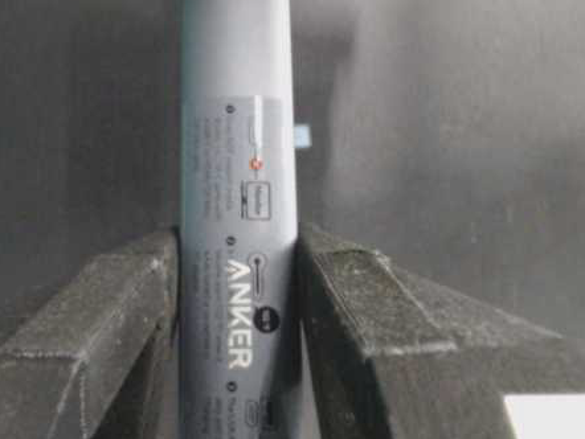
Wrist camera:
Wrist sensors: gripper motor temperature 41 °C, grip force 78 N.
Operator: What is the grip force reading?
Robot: 78 N
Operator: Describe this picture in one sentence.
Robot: Two dark gripper fingers are on either side of a long silver-grey Anker device with a printed label, above a dark grey surface.
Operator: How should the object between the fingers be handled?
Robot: Grip its sides gently, without crushing it.
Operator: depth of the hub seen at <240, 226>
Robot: 6.0 in
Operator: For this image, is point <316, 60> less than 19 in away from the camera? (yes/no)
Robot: yes
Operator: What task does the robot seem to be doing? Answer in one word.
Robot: Grasping
